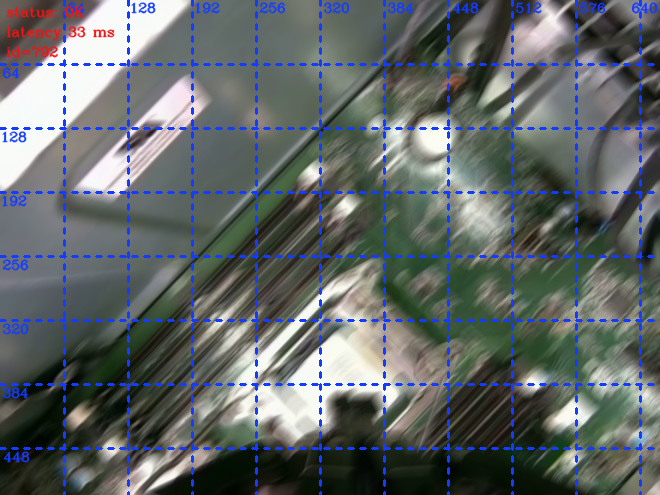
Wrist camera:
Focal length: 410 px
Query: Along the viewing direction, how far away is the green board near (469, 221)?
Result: It's 19.7 cm away.
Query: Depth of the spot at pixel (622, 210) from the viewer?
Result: The depth is 16.6 cm.
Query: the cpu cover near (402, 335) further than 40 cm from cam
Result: No
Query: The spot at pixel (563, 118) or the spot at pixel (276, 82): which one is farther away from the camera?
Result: The spot at pixel (563, 118) is more distant.
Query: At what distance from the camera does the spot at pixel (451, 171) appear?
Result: About 19.6 cm from the camera.
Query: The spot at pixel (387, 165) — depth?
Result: Its depth is about 19.5 cm.
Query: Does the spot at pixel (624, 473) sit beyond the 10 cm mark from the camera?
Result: Yes
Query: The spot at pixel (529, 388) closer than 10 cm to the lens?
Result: No
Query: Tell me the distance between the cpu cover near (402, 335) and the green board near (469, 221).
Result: Close to 6.3 cm.
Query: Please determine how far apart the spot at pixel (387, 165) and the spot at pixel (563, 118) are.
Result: Around 10.1 cm.
